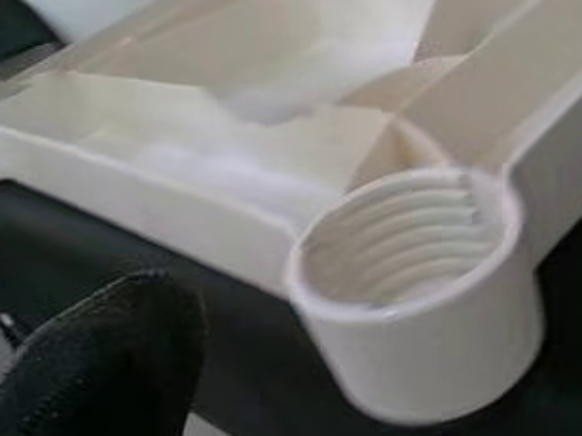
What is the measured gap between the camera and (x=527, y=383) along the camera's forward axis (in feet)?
0.53

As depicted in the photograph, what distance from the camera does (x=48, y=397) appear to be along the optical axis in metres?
0.07

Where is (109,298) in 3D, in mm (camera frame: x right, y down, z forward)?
(-20, 9, 89)

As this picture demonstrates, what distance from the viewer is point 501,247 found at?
0.486 ft

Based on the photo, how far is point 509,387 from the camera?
0.524 ft

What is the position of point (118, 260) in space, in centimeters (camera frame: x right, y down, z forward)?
(-6.4, 1.6, 29.5)

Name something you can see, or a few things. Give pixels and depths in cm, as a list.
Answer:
- socket [410,256]: 17.1 cm

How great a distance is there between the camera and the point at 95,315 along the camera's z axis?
8.3 cm

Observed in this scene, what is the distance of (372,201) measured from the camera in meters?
0.17

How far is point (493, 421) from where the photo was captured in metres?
0.17

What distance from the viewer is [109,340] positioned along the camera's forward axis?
0.257ft
